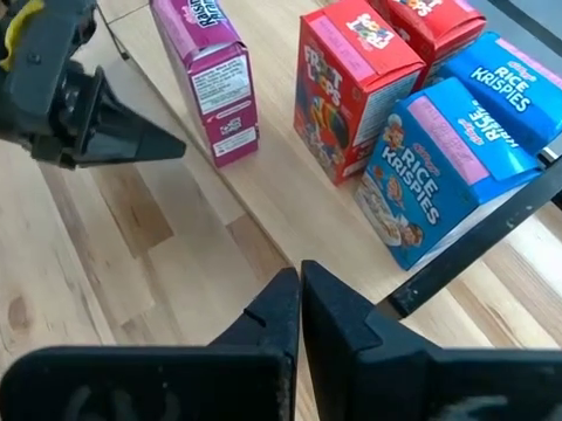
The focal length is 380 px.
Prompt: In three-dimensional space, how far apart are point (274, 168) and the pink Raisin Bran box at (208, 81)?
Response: It comes to 11.4 cm.

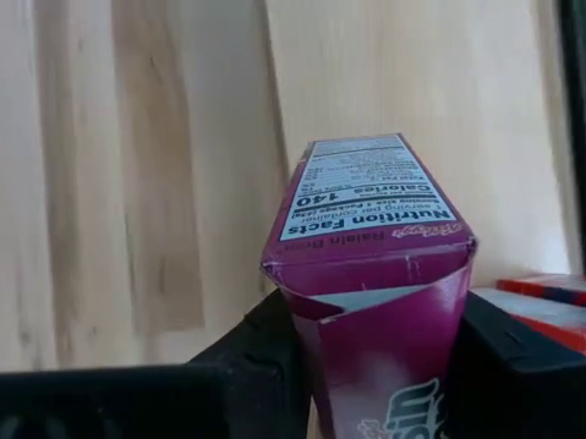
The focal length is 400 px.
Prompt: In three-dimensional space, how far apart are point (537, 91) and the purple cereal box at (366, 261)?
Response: It comes to 29.3 cm.

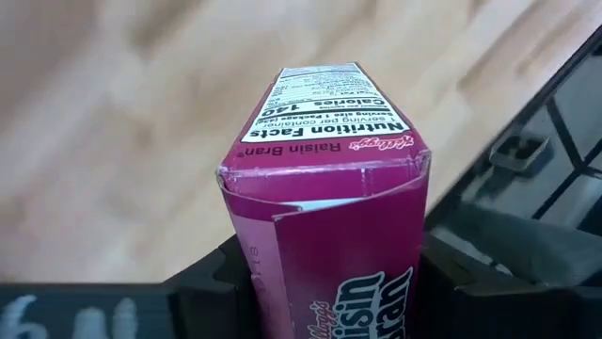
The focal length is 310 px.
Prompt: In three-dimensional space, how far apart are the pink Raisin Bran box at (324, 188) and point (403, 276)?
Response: It comes to 2.8 cm.

